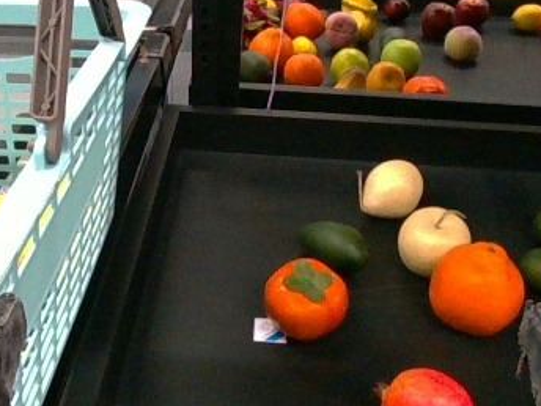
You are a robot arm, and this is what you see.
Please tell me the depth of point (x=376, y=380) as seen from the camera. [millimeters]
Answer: Estimated at 638 mm.
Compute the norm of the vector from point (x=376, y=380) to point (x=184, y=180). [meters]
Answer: The distance is about 0.42 m.
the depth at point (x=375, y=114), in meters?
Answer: About 1.08 m from the camera.
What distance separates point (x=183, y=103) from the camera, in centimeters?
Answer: 109 cm, roughly.
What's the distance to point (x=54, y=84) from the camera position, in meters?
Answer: 0.26 m or so.
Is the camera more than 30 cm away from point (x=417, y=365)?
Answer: Yes.
